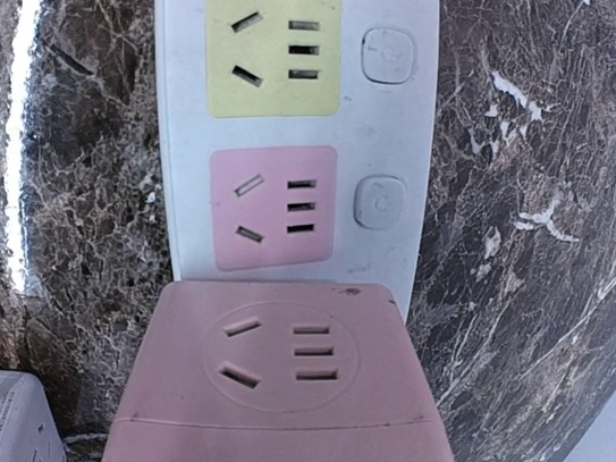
Q1. Going by depth from the camera, is the pink cube plug seen at (281, 410) the nearer one relative to the white power strip seen at (406, 123)?
(a) Yes
(b) No
A1. (a)

Q2. Going by depth from the camera, is the spot at (158, 234) the nearer one relative to the yellow socket seen at (270, 48)?
(a) No
(b) Yes
A2. (a)

Q3. Going by depth from the camera, is the spot at (533, 284) the nearer one relative to the spot at (106, 144)?
(a) No
(b) Yes
A3. (a)

Q4. Going by depth from the camera, is the spot at (406, 183) the nearer one relative to the spot at (560, 213)?
(a) No
(b) Yes
A4. (b)

Q5. From the camera, how far is the spot at (7, 219)?
(a) 7.0 inches
(b) 2.4 inches
(c) 4.1 inches
(d) 11.8 inches
A5. (c)

Q6. How far does the pink cube plug seen at (281, 410) sit from the white power strip seen at (406, 123)?
(a) 3.2 inches
(b) 1.1 inches
(c) 1.9 inches
(d) 0.6 inches
A6. (a)

Q7. How far does the spot at (335, 19) lie from the point of view of this shot?
(a) 1.7 inches
(b) 3.5 inches
(c) 0.4 inches
(d) 0.8 inches
A7. (b)

